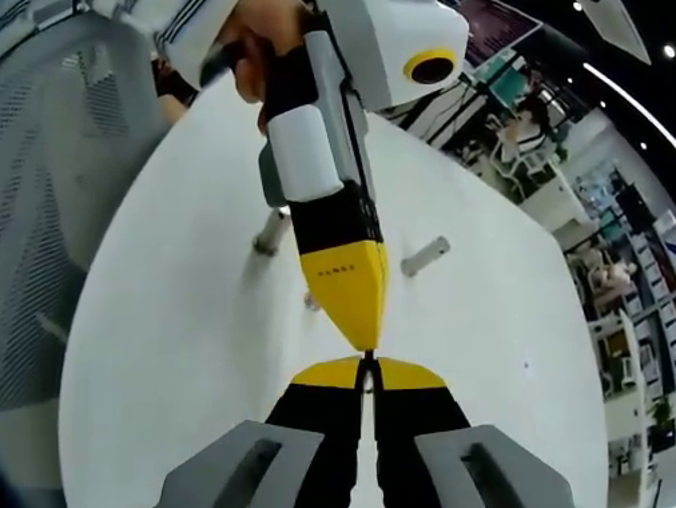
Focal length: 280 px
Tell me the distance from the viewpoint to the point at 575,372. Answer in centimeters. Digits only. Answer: 47.0
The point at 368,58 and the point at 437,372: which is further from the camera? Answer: point at 437,372
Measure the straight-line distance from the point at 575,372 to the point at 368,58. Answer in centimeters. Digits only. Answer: 77.8
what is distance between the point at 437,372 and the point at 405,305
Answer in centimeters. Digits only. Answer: 8.7
